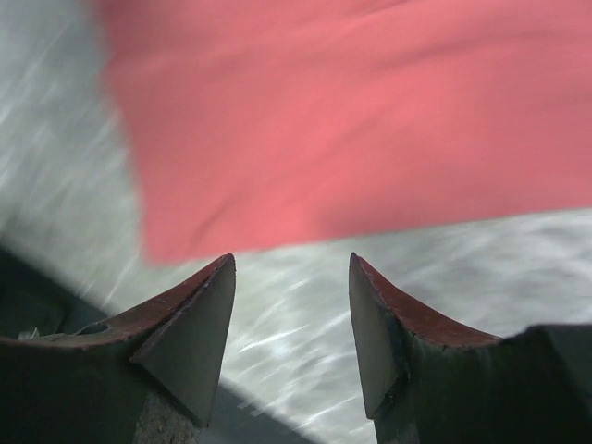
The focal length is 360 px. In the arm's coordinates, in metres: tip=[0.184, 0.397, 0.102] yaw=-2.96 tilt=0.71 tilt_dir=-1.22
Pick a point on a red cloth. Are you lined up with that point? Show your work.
Red cloth: at (302, 120)
Spot straight below the gripper: (317, 224)
Error right in the image ~ -0.009 m
Error up in the image ~ 0.065 m
Image right, in the arm's axes = (cos(yaw), sin(yaw)) = (cos(-2.96), sin(-2.96)) = (-0.984, -0.181)
Image up, in the arm's axes = (-sin(yaw), cos(yaw)) = (0.181, -0.984)
Move = error right * image right + error up * image up = -0.009 * (-0.984, -0.181) + 0.065 * (0.181, -0.984) = (0.021, -0.062) m
New position = tip + move = (0.184, 0.397) + (0.021, -0.062) = (0.205, 0.335) m
Length of the move = sqrt(0.021**2 + (-0.062)**2) = 0.065 m
Lined up (within 0.02 m)? 0.065 >= 0.02, so no
